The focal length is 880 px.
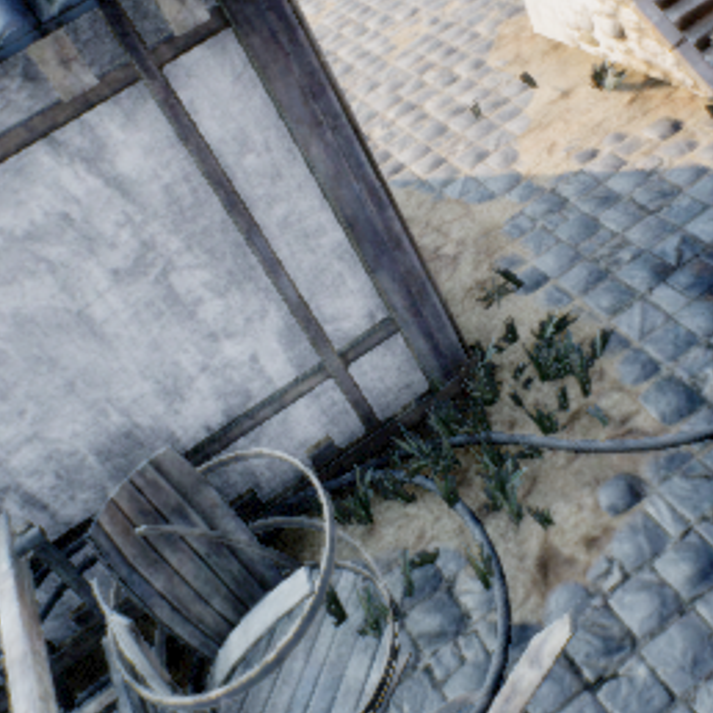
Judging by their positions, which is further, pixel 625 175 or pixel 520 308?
pixel 625 175

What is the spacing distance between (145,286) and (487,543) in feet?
6.34

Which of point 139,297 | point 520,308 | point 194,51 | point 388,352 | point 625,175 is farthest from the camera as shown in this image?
point 625,175

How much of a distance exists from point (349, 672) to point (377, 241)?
6.29ft

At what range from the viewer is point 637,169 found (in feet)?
18.4

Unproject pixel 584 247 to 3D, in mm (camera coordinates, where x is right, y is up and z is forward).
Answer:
(1394, 690, 5313)

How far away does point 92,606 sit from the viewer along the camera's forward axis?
4.30 metres

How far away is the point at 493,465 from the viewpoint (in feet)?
14.1

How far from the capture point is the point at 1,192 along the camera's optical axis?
136 inches

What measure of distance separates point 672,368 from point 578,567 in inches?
45.2

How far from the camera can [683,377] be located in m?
4.39

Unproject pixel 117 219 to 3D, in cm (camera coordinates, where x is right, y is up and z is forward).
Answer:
(-100, 60, 370)

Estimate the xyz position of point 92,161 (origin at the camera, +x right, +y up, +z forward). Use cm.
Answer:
(-107, 81, 352)

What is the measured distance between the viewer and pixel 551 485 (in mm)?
4313

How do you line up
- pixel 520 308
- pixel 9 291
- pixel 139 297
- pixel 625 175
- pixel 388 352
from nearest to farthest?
pixel 9 291 < pixel 139 297 < pixel 388 352 < pixel 520 308 < pixel 625 175

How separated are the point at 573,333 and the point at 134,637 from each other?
9.05ft

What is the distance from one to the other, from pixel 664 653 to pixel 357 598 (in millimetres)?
1394

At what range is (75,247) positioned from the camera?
145 inches

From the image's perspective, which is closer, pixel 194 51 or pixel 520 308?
pixel 194 51

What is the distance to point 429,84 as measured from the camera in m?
7.57

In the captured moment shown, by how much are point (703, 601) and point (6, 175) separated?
322 centimetres

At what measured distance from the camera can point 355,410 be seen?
4723 mm
